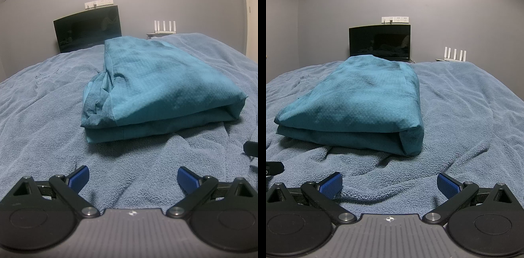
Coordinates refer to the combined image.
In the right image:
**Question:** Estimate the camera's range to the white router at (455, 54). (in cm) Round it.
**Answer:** 166 cm

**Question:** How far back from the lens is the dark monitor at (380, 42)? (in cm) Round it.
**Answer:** 163 cm

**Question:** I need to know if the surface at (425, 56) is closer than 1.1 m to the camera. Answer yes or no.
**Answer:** no

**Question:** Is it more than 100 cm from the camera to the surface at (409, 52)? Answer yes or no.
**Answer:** yes

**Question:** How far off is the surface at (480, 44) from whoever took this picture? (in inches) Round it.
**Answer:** 60 in

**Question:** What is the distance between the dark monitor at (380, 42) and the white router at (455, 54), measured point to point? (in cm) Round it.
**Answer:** 96 cm

